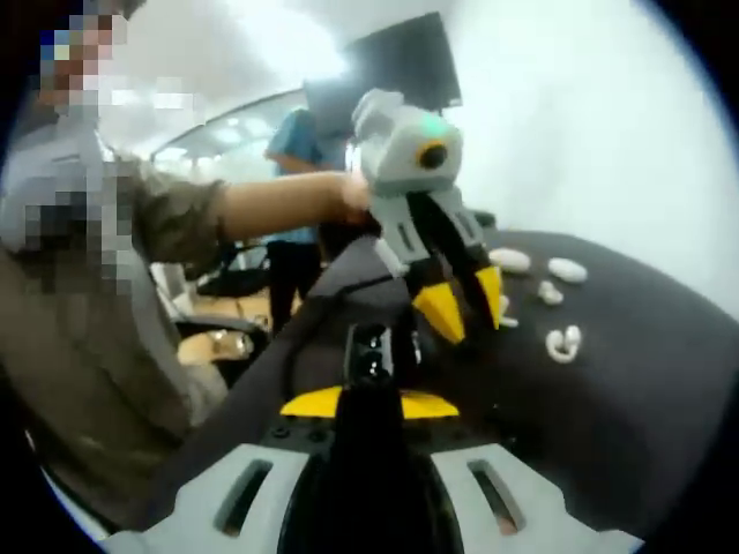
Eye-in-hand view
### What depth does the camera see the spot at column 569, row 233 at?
Somewhere near 24.2 inches.

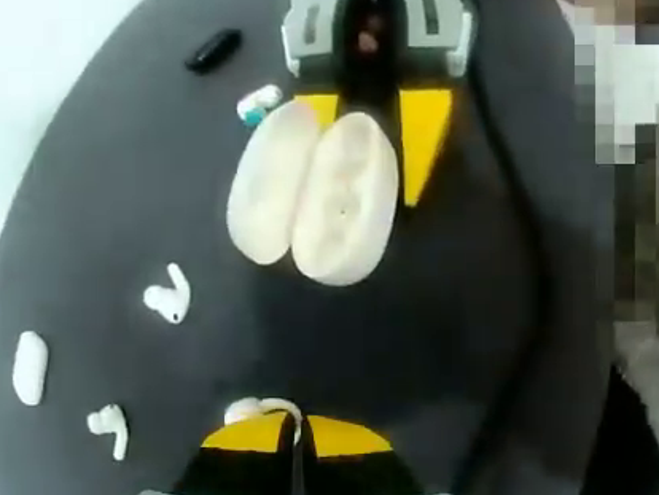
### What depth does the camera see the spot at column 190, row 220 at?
Somewhere near 6.9 inches.

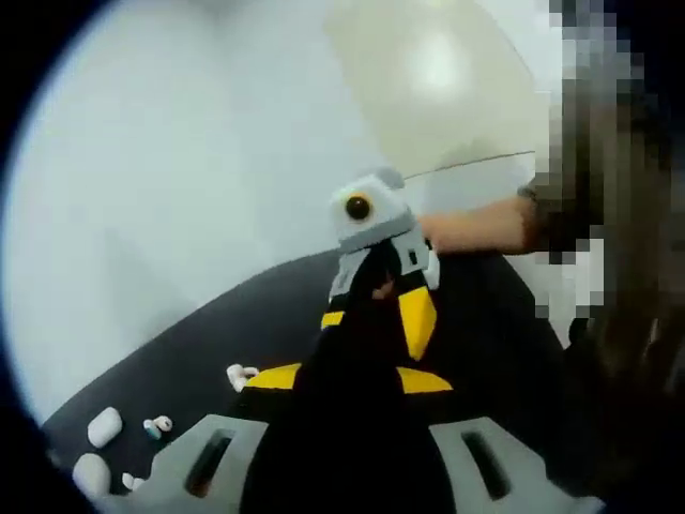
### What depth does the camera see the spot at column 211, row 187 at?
Somewhere near 24.7 inches.

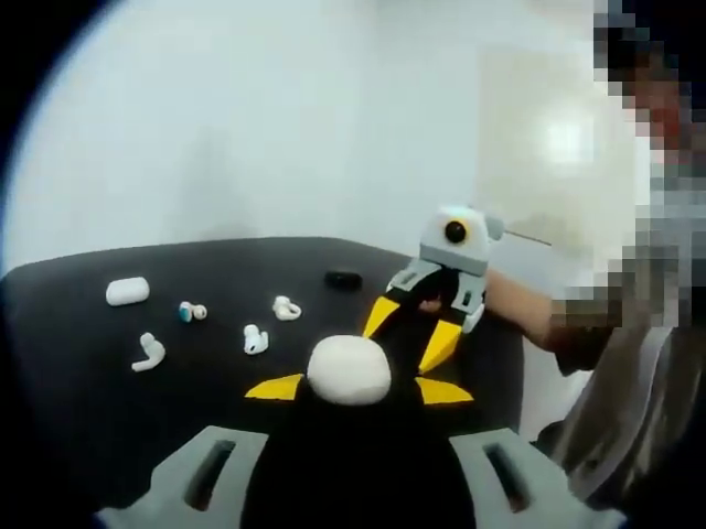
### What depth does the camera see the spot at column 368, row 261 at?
Somewhere near 21.8 inches.

